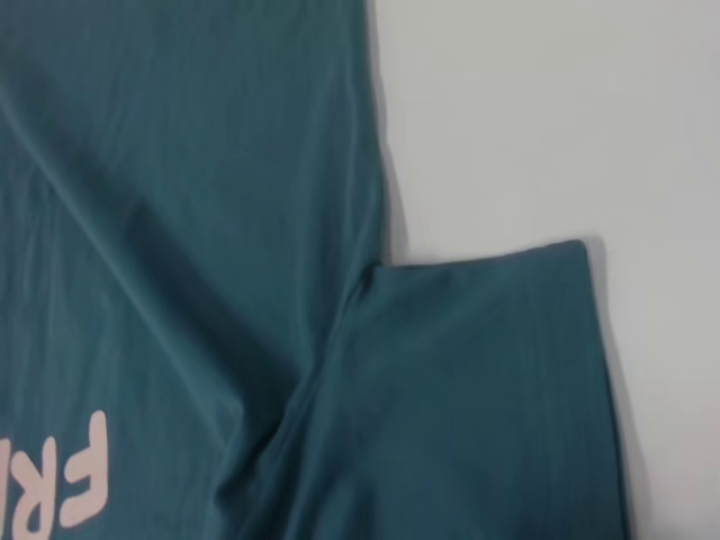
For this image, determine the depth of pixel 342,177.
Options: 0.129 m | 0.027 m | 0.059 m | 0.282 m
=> 0.282 m
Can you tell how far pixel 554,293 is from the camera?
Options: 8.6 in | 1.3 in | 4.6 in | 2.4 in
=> 8.6 in
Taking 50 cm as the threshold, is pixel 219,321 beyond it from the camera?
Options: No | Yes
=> No
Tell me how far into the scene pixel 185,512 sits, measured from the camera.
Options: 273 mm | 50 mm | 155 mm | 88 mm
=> 273 mm
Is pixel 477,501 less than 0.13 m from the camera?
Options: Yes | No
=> No
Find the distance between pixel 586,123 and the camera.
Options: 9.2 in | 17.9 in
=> 9.2 in
